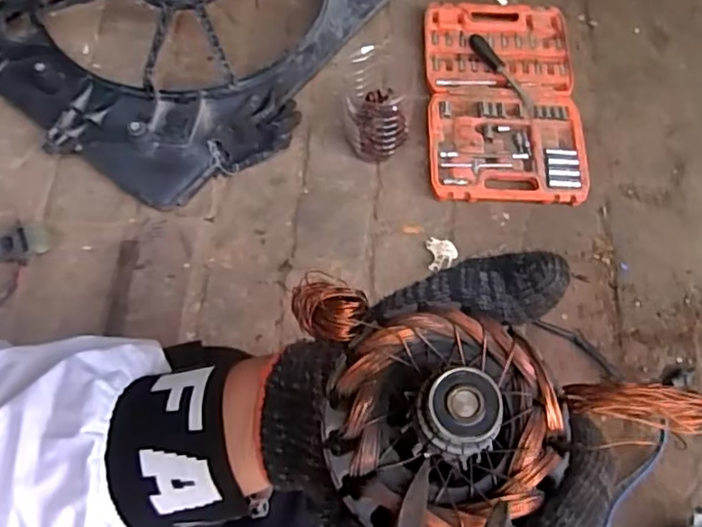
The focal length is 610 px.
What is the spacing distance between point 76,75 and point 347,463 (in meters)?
0.933

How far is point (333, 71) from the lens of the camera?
1032mm

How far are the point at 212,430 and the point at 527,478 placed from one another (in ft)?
0.458

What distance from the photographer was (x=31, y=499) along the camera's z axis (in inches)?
10.97

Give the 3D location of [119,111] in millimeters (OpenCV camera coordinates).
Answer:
(-349, -231, 957)

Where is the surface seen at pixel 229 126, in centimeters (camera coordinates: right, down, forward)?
(-17.9, -20.6, 93.0)

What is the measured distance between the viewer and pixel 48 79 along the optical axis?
97.1 cm

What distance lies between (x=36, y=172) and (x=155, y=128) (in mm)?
212

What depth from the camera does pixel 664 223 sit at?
0.924m

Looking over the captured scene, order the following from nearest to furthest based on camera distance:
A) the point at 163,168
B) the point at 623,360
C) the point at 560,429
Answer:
the point at 560,429 < the point at 623,360 < the point at 163,168

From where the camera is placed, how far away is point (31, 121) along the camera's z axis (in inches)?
39.47

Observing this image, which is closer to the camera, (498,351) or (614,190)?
(498,351)

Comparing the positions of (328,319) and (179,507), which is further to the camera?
(179,507)

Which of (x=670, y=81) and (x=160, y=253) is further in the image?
(x=670, y=81)

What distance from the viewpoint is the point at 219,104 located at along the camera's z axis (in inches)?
37.32

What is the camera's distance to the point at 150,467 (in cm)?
27.5

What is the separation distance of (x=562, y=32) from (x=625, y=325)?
52.2 centimetres

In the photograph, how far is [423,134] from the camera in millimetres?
980

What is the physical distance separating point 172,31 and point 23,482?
948mm

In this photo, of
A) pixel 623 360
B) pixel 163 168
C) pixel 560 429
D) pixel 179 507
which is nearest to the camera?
pixel 560 429

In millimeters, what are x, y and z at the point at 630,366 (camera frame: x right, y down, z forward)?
(398, 146, 845)

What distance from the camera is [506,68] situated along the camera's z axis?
1003 millimetres

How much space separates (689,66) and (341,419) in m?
1.108
